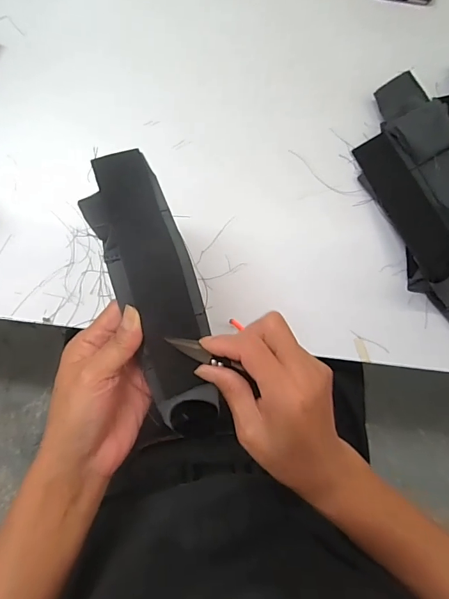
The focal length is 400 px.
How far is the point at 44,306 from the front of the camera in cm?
39.0

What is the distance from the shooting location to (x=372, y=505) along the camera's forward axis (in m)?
0.282

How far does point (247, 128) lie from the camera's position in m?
0.437

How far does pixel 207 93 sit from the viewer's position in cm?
44.4

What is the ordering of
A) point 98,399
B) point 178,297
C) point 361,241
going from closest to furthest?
point 98,399 < point 178,297 < point 361,241

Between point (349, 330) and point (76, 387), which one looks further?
point (349, 330)

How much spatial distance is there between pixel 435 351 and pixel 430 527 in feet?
0.683

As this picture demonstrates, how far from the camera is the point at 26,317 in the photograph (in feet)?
1.277

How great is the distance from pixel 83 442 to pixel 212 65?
1.390 ft

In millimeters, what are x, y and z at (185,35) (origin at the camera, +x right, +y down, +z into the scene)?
(-47, -315, 436)

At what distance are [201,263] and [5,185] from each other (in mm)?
217

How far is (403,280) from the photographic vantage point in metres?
0.444

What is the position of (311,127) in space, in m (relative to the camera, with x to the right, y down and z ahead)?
(0.101, -0.201, 0.446)

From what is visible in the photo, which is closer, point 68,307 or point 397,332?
point 68,307

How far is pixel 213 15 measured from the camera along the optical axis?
43.6 centimetres

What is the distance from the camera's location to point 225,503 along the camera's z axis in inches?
11.60

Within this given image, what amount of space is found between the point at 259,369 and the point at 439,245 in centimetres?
27.4

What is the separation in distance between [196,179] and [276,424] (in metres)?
0.271

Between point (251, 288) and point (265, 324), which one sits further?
point (251, 288)

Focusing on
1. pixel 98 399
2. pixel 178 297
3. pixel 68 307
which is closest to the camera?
pixel 98 399

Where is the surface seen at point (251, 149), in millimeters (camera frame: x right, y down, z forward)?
(30, -169, 428)

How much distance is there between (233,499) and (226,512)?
0.010 meters

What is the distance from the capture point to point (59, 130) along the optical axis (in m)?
0.396
